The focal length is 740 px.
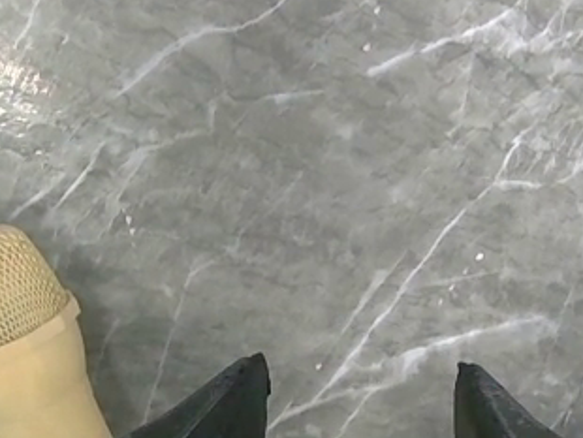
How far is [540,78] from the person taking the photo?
0.35 metres

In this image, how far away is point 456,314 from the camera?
344 mm

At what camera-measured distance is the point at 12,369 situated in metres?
0.23

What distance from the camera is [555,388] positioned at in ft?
1.23

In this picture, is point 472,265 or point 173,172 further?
point 472,265

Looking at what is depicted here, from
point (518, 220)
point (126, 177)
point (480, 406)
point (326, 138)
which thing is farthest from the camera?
point (518, 220)

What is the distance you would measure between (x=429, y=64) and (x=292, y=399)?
0.519 feet

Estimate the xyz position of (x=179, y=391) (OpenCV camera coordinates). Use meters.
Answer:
(-0.044, 0.069, 0.296)

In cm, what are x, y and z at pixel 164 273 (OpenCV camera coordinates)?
(-4.8, 2.1, 29.0)

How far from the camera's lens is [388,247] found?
0.33 metres

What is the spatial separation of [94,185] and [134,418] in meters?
0.09

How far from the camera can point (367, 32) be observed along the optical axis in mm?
314

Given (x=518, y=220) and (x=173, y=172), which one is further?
(x=518, y=220)

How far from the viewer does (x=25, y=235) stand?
0.25 metres

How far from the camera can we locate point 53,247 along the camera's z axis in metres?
0.27

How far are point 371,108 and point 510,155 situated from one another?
79 millimetres

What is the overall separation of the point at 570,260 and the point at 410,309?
0.10 m

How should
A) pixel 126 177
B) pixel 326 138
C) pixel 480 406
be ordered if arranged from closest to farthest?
pixel 480 406
pixel 126 177
pixel 326 138

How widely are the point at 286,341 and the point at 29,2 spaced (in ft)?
0.51

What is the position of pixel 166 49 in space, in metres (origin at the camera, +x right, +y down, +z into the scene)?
(-0.044, -0.061, 0.283)

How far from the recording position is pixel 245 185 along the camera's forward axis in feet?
0.98

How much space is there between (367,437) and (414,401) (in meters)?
0.03

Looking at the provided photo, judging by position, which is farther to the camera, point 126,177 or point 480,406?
point 126,177
